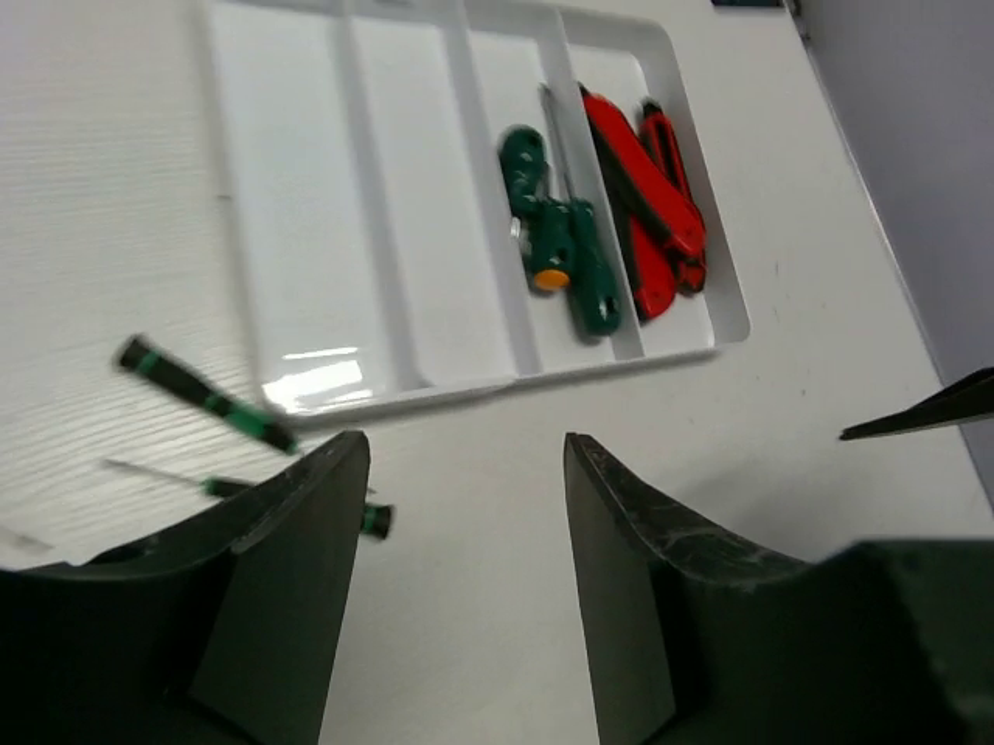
Query: For alignment with the green screwdriver at (378,516), what lateral step should the arm take, in cm? Digits only. Use signs: + is right.
Result: -5.3
Query: How far away does the green screwdriver at (378,516) sit from the point where this was shot, in cm? Digits only.
Result: 33.0
Query: side-to-side offset of the tray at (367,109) from fingertips
Measure in cm. Digits only. Use signs: + is right.
Result: -7.2
Query: How far should I advance the hand so its fingertips are level with the tray, in cm? Digits only.
Result: 29.4
